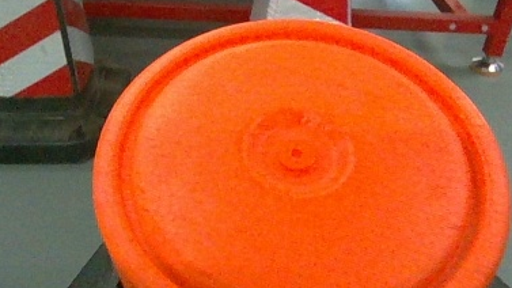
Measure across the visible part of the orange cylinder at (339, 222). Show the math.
Actual span ≈ 4.7 cm
Edge pixels: (98, 222), (509, 222)
Apparent span = 509 - 98 = 411 px
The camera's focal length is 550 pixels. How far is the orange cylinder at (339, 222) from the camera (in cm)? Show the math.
Depth = focal length * actual span / apparent span = 550 * 4.7 / 411 = 6.3 cm
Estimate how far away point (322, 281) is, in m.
0.059
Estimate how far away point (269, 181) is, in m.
0.064
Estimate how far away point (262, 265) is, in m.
0.060
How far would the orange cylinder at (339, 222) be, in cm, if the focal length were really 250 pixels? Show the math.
Depth = focal length * actual span / apparent span = 250 * 4.7 / 411 = 2.9 cm
